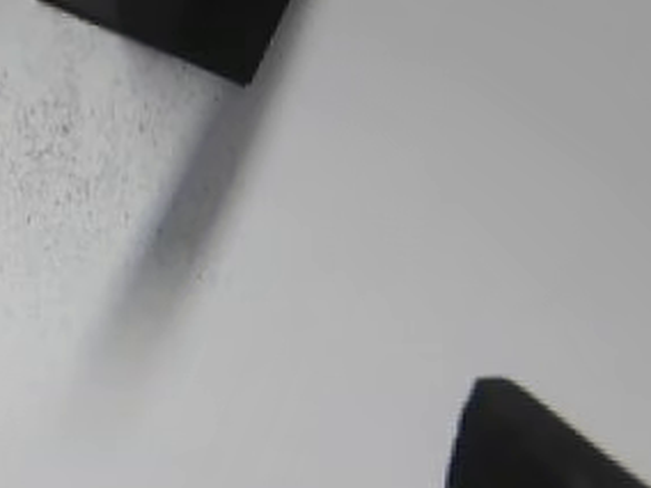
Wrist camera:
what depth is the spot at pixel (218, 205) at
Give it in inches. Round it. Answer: 14
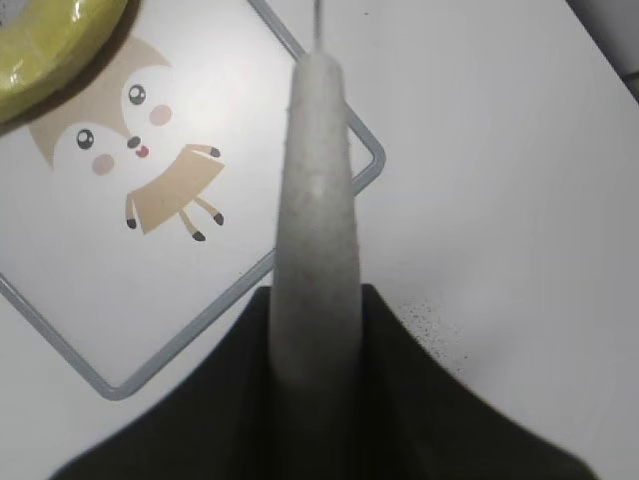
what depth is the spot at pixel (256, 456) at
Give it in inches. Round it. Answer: 3
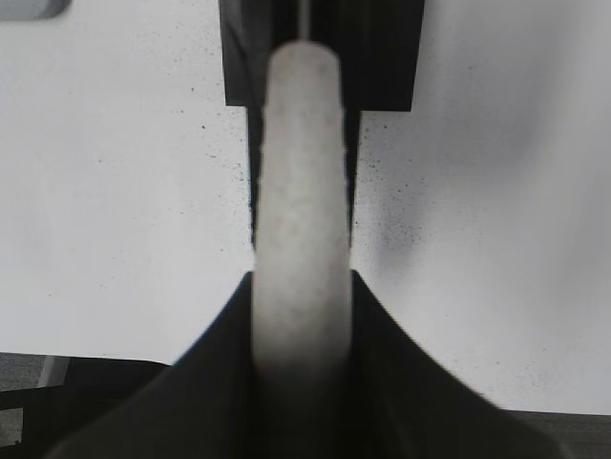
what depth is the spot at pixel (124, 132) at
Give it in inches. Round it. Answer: 8
